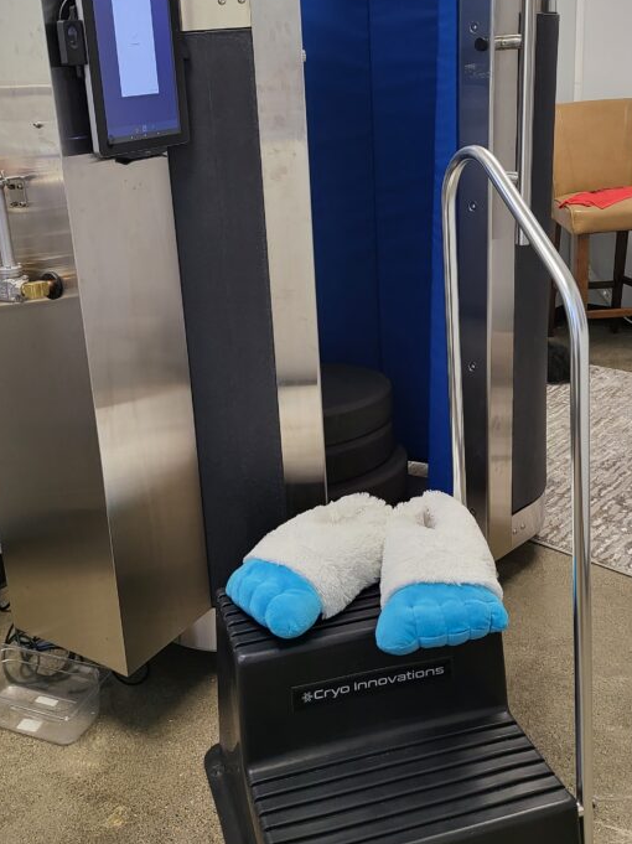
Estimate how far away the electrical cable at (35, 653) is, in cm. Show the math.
Edges: (4, 638), (78, 673)
Physical size ≈ 19.3 cm
Apparent size = √((78 − 4)² + (673 − 638)²) = 82 px
Focal length ≈ 880 px
Depth = focal length × physical size ÷ apparent size = 880 × 19.3 ÷ 82 = 207.1 cm
